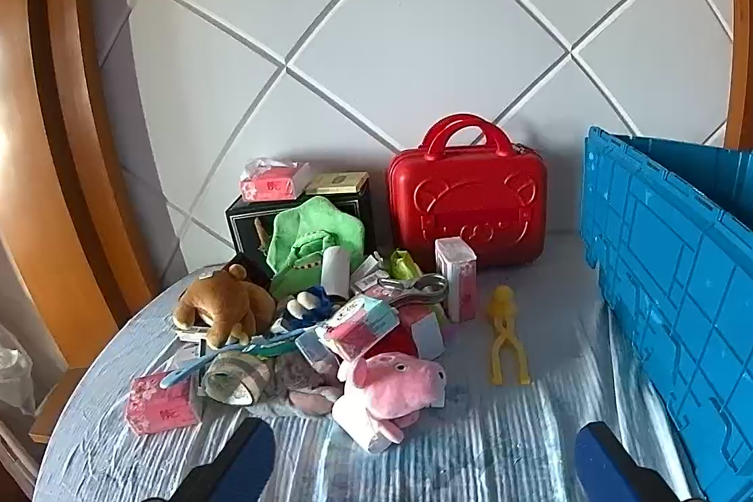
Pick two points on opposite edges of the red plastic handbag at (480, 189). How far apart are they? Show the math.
Physical size ~ 29.2 cm
Edge pixels: (388, 195), (546, 185)
Apparent size = sqrt((546 - 388)**2 + (195 - 185)**2) = 158 px
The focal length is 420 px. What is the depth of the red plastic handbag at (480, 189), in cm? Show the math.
Depth = focal length * physical size / apparent size = 420 * 29.2 / 158 = 77.6 cm
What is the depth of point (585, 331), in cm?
65.3
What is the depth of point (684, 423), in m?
0.406
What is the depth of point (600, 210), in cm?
59.3
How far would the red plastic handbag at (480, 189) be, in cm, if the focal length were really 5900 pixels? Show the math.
Depth = focal length * physical size / apparent size = 5900 * 29.2 / 158 = 1090.4 cm
